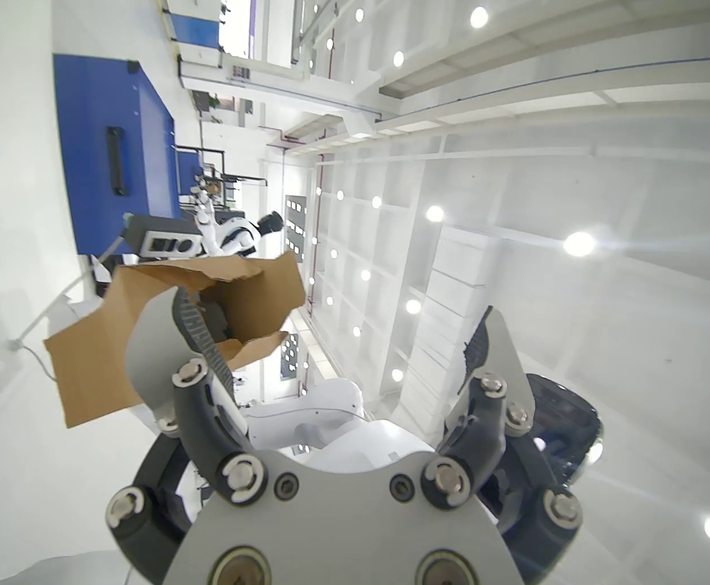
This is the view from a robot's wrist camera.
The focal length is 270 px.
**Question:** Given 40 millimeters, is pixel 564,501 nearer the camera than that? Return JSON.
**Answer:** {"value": false}

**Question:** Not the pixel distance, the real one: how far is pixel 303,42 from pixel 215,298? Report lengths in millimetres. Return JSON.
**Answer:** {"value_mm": 7401}

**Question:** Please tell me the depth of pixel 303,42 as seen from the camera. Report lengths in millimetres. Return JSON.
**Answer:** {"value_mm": 5416}

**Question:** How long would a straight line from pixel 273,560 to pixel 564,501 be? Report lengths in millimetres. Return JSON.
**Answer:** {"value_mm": 69}

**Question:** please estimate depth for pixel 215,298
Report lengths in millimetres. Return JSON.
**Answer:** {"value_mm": 212}

